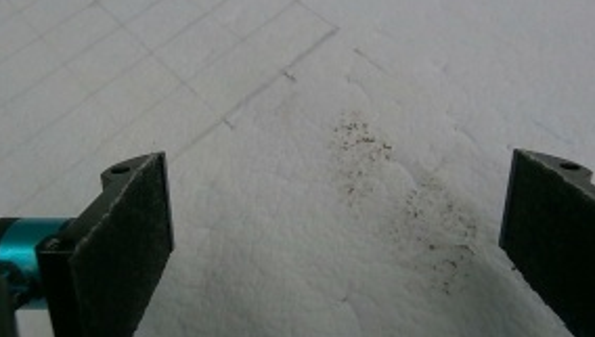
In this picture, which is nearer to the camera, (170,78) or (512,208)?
(512,208)

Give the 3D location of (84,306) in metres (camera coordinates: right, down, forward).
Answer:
(-0.029, 0.019, 0.061)

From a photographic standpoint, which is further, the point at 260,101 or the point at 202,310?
the point at 260,101

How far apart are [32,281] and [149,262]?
21 millimetres

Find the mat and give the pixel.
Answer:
(317, 256)

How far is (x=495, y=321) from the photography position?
0.10m

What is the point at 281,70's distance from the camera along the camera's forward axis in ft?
0.46

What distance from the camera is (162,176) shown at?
9.3cm

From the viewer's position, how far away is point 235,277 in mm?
109

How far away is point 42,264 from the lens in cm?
5.9

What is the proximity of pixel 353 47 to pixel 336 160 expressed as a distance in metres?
0.04

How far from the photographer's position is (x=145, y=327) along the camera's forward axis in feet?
0.35

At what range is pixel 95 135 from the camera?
0.14 m

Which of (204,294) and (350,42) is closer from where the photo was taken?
(204,294)

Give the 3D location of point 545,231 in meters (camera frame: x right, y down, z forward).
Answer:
(0.044, 0.011, 0.081)

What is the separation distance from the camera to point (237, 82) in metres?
0.14

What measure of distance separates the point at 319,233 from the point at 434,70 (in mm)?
60

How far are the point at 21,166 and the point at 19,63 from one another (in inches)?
1.73
